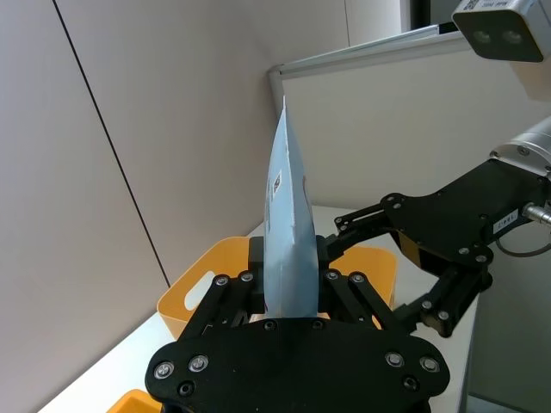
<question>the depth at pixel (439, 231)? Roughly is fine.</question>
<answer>about 22cm</answer>
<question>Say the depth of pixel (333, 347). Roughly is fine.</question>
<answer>about 11cm</answer>
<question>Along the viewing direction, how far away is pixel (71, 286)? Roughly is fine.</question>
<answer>about 49cm</answer>
